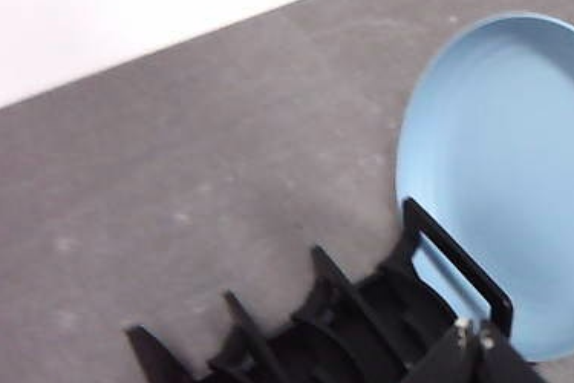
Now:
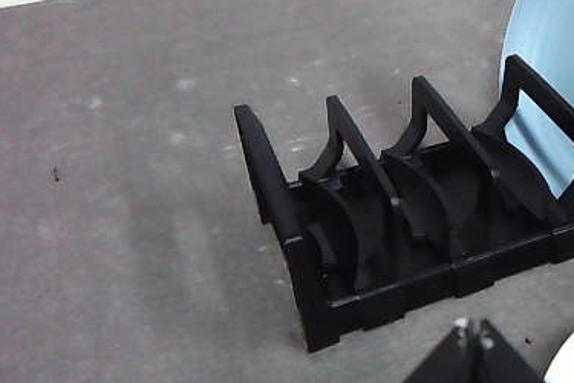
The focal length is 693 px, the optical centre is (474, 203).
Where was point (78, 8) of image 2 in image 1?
out of view
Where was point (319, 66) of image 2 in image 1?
[206, 192]
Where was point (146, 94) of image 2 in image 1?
[24, 265]
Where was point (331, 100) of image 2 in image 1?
[227, 296]
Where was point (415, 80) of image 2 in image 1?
[311, 249]
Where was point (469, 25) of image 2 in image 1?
[356, 109]
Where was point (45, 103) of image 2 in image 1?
out of view
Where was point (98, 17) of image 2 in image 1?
out of view
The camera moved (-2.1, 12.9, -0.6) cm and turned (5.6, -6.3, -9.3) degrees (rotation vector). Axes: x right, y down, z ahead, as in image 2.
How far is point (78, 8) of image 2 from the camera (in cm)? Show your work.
Match in image 1: out of view, so can't triangulate
Depth: about 63.2 cm
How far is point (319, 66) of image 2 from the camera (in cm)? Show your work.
Match in image 1: (206, 192)
Lens distortion: small
With the camera's turn undone = (206, 192) rotated by (-5.6, 6.3, 9.3) degrees = (290, 223)
Disparity in y = 223 - 66 = 157 px
Pixels from centre = 223 - 203 = 20 px
Depth = (focal length * move down - pixels from centre * move ahead) / disparity = (693 * 12.9 - 20 * (-0.6)) / 157 = (8939.7 - (-12)) / 157 = 8951.7 / 157 = 57.0 cm
